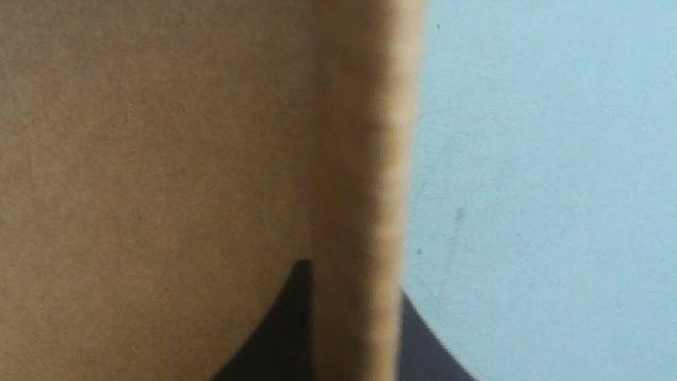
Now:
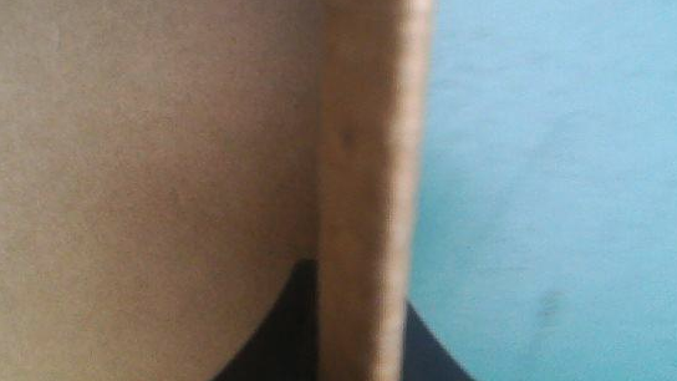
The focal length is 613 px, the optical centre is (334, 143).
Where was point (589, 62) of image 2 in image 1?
[466, 111]
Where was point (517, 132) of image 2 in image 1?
[438, 138]
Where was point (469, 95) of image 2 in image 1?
[417, 122]
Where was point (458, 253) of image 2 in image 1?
[416, 189]
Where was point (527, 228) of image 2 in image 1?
[445, 179]
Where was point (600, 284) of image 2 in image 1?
[480, 204]
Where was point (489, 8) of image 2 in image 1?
[424, 89]
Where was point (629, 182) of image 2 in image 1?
[488, 159]
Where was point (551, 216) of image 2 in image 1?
[456, 173]
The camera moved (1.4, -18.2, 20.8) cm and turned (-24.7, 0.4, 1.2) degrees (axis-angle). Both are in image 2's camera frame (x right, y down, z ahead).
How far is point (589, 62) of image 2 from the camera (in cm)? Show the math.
Match in image 1: (466, 111)
Lens distortion: small
Corrected for the turn = (466, 111) rotated by (24.7, -0.4, -1.2) degrees = (474, -182)
Disparity in y = -182 - 62 = -244 px
Pixels from centre = -182 - 143 = -325 px
Depth = (focal length · move down - pixels from centre · move ahead) / disparity = (613 · (-18.2) - (-325) · 20.8) / (-244) = (-11156.6 - (-6760)) / (-244) = -4396.6 / (-244) = 18.0 cm
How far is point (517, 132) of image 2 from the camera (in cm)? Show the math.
Match in image 1: (438, 138)
Lens distortion: small
Corrected for the turn = (438, 138) rotated by (24.7, -0.4, -1.2) degrees = (441, -147)
Disparity in y = -147 - 132 = -279 px
Pixels from centre = -147 - 143 = -290 px
Depth = (focal length · move down - pixels from centre · move ahead) / disparity = (613 · (-18.2) - (-290) · 20.8) / (-279) = (-11156.6 - (-6032)) / (-279) = -5124.6 / (-279) = 18.4 cm
